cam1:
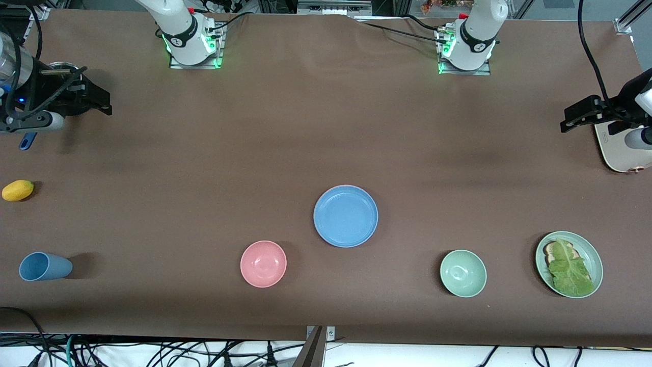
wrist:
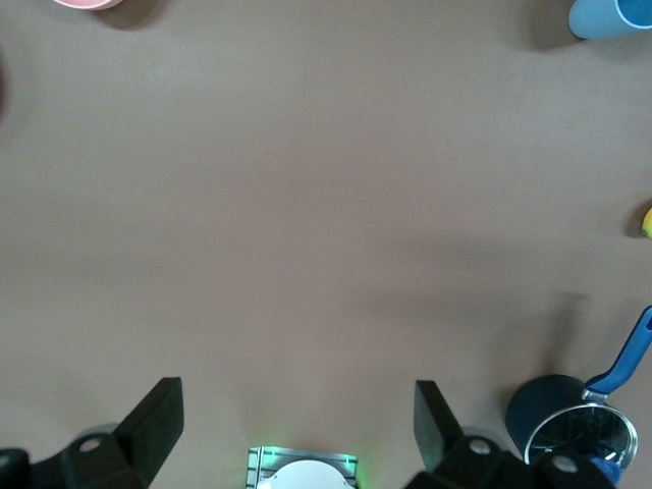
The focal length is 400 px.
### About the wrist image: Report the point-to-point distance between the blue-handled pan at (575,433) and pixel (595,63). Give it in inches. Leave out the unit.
21.6

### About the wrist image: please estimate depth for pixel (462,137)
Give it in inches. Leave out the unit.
21.7

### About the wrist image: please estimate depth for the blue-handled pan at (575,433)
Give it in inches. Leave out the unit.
24.2

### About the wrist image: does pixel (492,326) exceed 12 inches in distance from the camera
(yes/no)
Yes.

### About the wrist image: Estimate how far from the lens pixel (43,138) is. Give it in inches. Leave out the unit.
21.5

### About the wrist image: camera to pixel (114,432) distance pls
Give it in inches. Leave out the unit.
4.5

